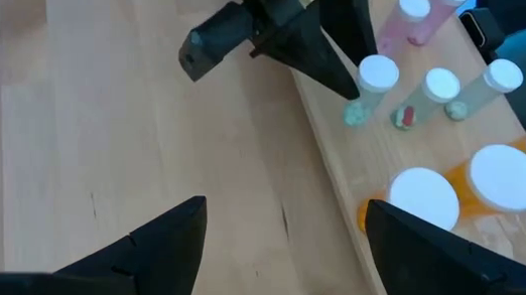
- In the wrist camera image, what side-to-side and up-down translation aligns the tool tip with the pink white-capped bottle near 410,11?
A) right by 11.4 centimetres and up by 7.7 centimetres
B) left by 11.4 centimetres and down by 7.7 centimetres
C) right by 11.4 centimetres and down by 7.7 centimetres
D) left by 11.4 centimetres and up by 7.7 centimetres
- A
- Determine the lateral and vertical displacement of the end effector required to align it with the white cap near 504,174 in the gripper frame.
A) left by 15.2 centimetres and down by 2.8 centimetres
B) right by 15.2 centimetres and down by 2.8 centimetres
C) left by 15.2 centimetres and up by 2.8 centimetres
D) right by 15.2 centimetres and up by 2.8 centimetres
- B
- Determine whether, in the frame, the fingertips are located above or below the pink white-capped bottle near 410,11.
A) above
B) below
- B
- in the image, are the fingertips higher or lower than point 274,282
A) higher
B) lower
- A
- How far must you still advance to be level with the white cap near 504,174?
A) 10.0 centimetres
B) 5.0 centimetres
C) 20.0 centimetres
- A
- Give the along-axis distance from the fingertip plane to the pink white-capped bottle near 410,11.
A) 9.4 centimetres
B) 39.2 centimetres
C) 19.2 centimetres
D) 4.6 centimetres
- C
